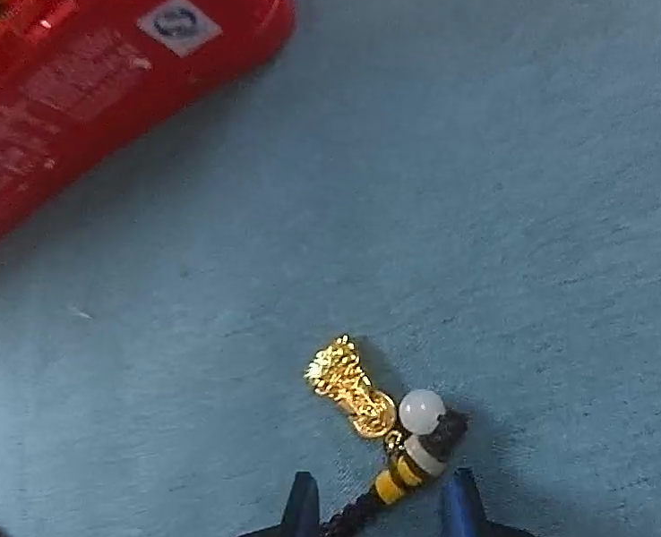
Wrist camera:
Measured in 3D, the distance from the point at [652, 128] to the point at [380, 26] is 7.8 cm.
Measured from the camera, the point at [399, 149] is 13.5 cm away.
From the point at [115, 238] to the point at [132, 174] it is 2.2 cm.
